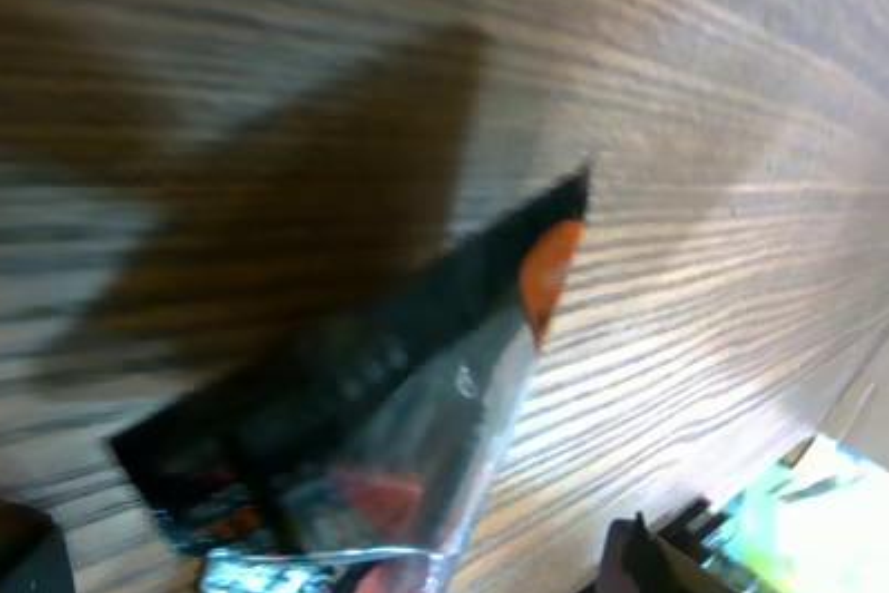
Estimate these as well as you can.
> How far away is the packet from the hand's fingertips? (in centimetres) Number only.
1.8
